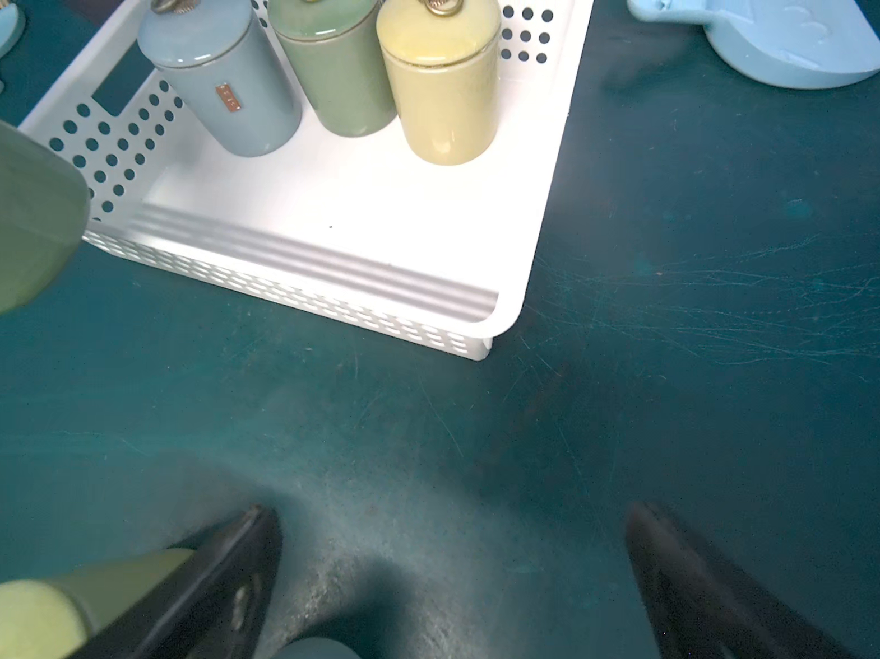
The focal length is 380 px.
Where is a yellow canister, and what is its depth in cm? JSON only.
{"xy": [436, 36], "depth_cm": 23.1}
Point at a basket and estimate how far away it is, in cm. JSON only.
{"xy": [407, 260], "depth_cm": 28.5}
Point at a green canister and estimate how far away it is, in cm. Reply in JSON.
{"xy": [328, 38], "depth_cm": 25.2}
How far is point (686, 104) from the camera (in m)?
0.32
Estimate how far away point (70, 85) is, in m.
0.26
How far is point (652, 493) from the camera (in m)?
0.22
